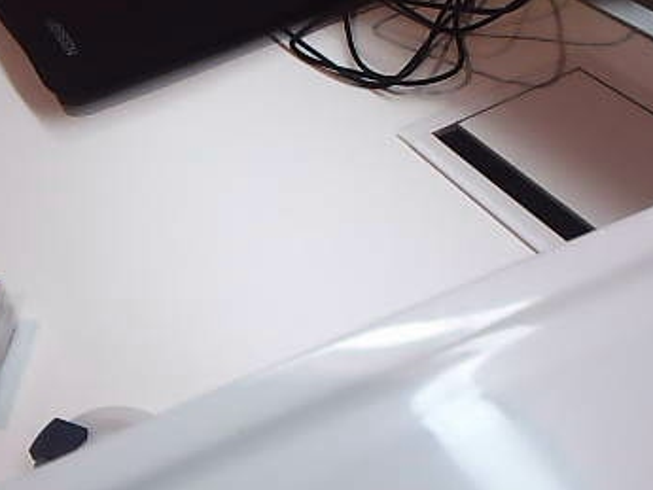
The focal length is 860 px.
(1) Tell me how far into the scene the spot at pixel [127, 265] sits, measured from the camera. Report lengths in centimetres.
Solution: around 39 cm
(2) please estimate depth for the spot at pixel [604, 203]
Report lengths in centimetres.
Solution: around 40 cm
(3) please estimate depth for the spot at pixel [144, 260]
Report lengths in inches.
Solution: around 15 in
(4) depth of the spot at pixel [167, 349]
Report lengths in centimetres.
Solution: around 35 cm
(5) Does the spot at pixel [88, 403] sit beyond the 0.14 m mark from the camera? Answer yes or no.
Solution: yes
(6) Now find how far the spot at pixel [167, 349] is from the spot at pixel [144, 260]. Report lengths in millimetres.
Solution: around 57 mm
